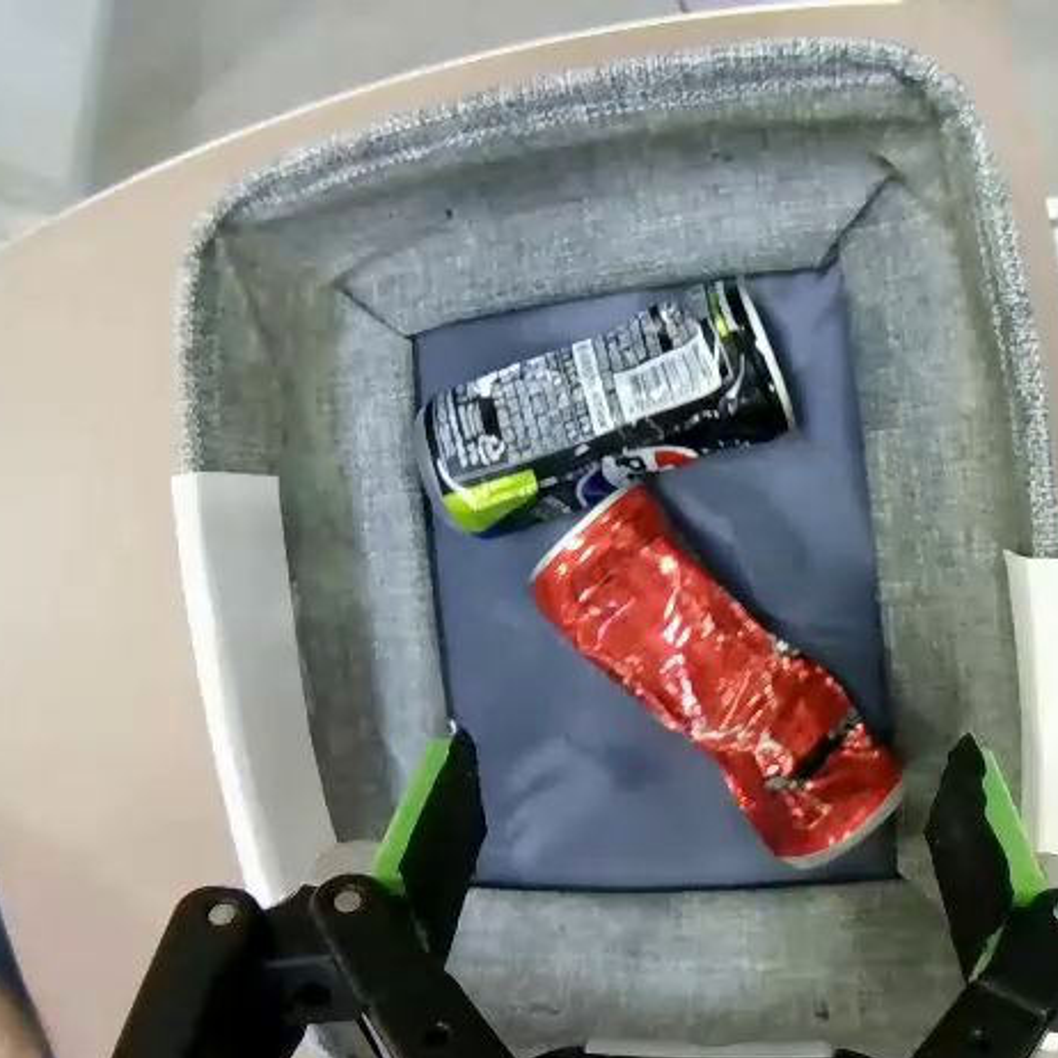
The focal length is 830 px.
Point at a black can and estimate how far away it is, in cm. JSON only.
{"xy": [525, 445], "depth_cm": 24.7}
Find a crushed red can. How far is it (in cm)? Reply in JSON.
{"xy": [633, 601], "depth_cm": 24.6}
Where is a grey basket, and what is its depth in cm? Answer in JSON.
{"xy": [786, 154], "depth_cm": 22.9}
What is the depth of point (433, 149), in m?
0.20
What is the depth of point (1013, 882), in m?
0.10
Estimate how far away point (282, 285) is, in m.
0.24
